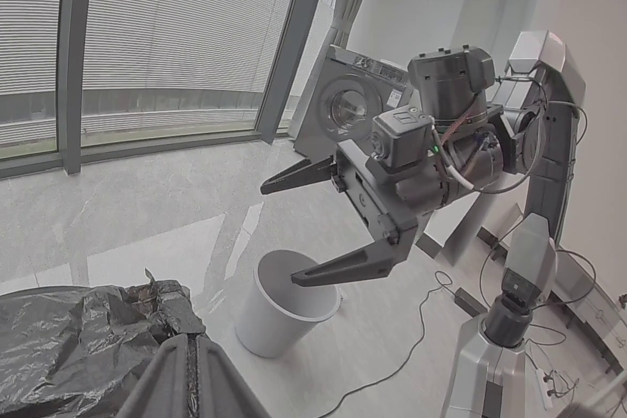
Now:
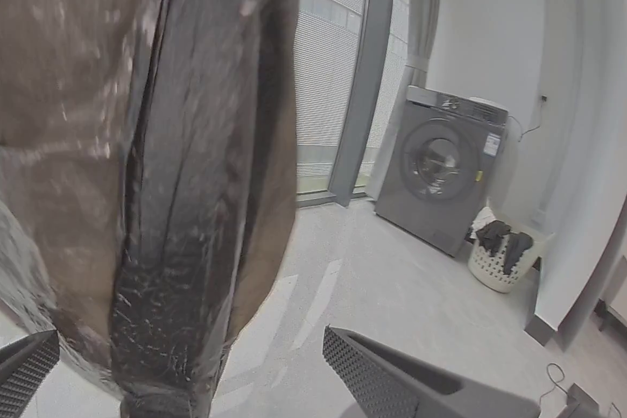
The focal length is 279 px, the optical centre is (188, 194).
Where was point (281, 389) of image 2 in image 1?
[221, 266]
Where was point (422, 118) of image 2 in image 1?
[338, 72]
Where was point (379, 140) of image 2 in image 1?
[300, 89]
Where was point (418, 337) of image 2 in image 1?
[323, 238]
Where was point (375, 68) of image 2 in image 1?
[302, 27]
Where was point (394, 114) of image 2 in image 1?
[316, 68]
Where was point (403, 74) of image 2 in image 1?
[328, 34]
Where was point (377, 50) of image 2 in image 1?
[306, 12]
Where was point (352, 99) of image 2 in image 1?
[280, 52]
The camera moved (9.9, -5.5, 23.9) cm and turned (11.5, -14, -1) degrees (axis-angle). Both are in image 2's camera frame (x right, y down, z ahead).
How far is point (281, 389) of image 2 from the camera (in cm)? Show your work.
Same point in image 1: (221, 266)
Lens distortion: too large to triangulate
Estimated depth ≈ 59.9 cm
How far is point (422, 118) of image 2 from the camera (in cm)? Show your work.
Same point in image 1: (338, 72)
Lens distortion: too large to triangulate
Estimated depth ≈ 126.6 cm
